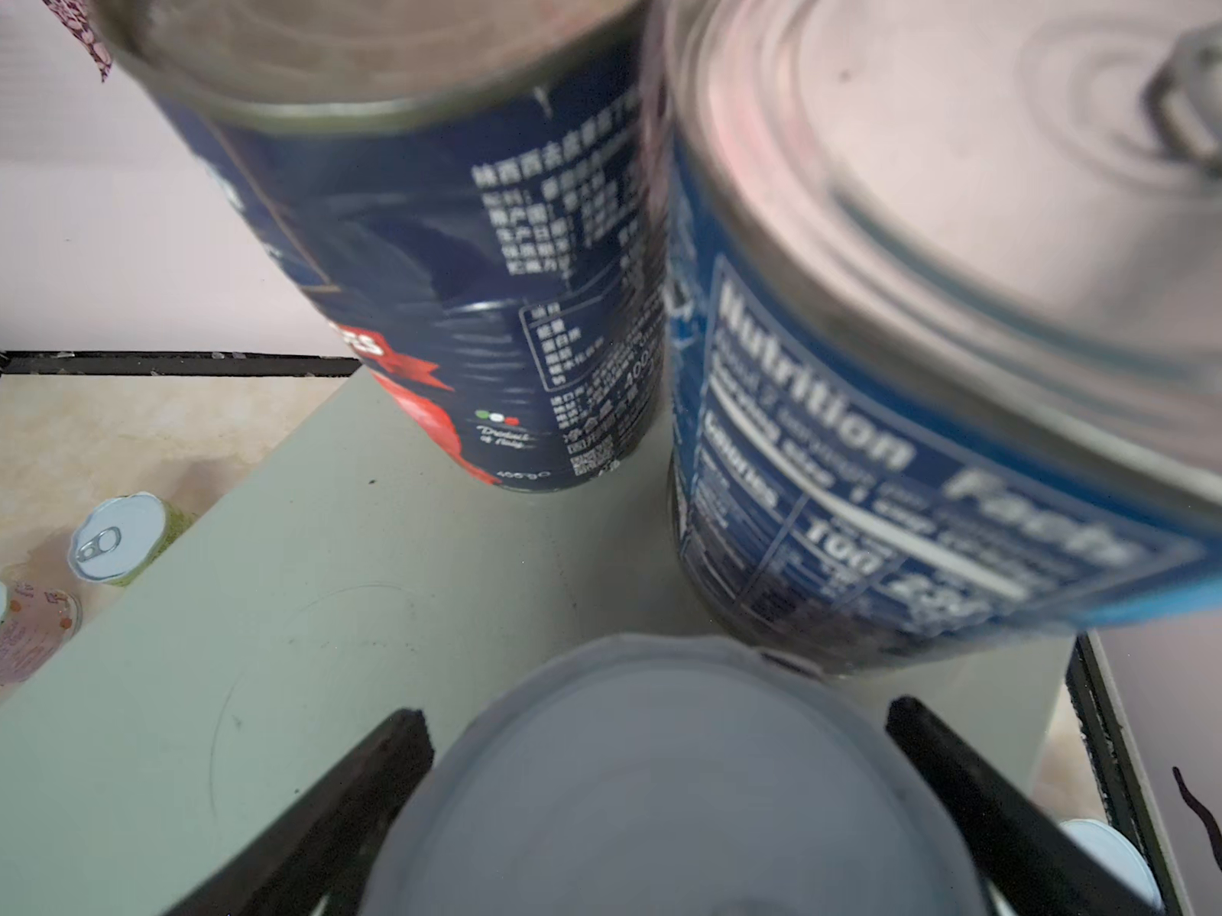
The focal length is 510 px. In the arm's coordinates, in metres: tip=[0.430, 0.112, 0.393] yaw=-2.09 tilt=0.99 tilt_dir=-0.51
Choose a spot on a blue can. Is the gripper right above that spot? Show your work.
Blue can: pixel (432, 176)
Going straight down, the gripper lands at: (650, 733)
Offset right in the picture ≈ -0.023 m
Offset up in the picture ≈ 0.051 m
Picture right, in the arm's axes = (cos(yaw), sin(yaw)) = (cos(-2.09), sin(-2.09)) = (-0.496, -0.868)
Picture up, in the arm's axes = (-sin(yaw), cos(yaw)) = (0.868, -0.496)
Move = offset right × picture right + offset up × picture up = -0.023 × (-0.496, -0.868) + 0.051 × (0.868, -0.496) = (0.056, -0.005) m
New position = tip + move = (0.430, 0.112) + (0.056, -0.005) = (0.486, 0.107) m
Length of the move = √(0.056² + (-0.005)²) = 0.056 m
Lined up (within 0.02 m)? 0.056 ≥ 0.02, so no
